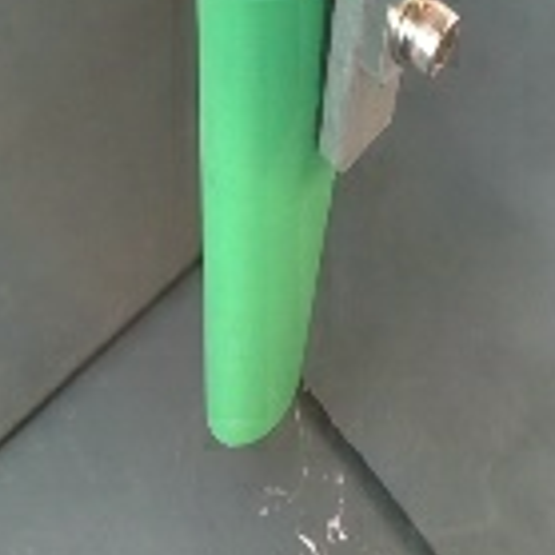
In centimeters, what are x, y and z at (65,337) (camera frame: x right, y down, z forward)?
(-11.3, 2.4, 33.2)

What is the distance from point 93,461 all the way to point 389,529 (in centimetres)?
15.2

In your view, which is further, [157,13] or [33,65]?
[157,13]

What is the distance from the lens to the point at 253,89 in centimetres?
13.2

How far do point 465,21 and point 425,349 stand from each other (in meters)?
0.120

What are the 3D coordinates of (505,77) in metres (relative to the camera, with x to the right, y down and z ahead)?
(0.106, -0.070, 0.289)

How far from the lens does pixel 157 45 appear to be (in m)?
0.340

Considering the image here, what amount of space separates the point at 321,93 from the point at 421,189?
0.180 meters

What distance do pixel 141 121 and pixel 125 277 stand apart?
2.58 inches

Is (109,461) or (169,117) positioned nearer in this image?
(109,461)

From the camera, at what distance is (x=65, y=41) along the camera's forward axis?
0.313 metres

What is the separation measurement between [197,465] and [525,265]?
17.6 cm

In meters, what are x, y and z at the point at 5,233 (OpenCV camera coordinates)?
(-0.136, -0.017, 0.308)

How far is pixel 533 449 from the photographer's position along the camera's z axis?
0.286m

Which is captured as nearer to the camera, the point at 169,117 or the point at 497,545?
the point at 497,545

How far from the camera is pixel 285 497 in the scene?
1.068 feet

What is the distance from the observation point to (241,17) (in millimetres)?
121

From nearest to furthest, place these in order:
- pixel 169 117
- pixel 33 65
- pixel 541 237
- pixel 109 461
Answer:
pixel 541 237
pixel 33 65
pixel 109 461
pixel 169 117

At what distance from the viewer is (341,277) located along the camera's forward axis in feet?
1.076

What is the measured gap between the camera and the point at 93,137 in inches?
12.87

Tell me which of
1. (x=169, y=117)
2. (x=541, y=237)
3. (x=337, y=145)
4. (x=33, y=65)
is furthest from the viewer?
(x=169, y=117)

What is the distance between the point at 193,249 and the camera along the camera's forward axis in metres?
0.368
